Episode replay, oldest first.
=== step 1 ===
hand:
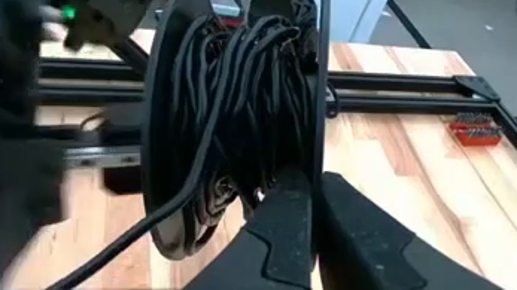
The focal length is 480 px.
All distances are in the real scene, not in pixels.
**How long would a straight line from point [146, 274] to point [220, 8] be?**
~184.8 cm

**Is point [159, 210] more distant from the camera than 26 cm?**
Nope

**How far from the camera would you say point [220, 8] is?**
~215.0 cm

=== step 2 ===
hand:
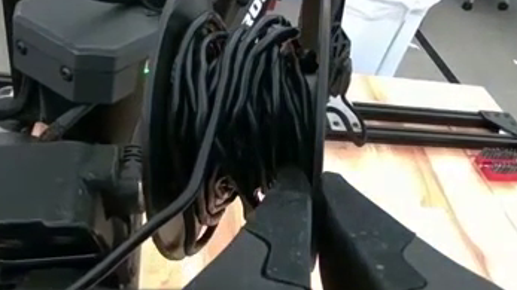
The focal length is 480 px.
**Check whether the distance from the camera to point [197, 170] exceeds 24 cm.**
Nope

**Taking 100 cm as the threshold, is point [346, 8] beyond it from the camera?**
Yep

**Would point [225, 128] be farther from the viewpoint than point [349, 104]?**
Nope

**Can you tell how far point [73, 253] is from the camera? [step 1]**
~46.0 cm

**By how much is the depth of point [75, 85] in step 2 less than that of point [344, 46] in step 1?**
62.6 cm

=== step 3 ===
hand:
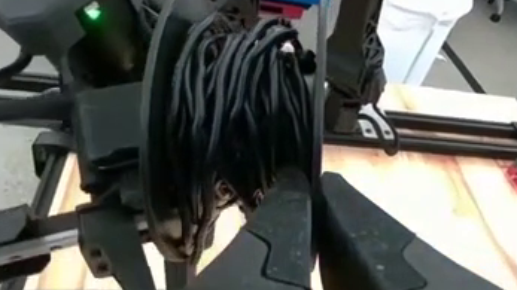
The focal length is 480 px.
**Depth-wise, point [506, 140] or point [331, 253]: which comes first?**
Point [331, 253]

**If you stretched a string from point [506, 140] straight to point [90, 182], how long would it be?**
~71.7 cm

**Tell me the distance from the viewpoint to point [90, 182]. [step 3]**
~24.8 cm

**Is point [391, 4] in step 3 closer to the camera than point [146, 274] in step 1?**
Nope

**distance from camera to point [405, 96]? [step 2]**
~83.1 cm

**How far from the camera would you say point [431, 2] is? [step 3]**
~170.0 cm

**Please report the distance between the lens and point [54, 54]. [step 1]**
~64.7 cm

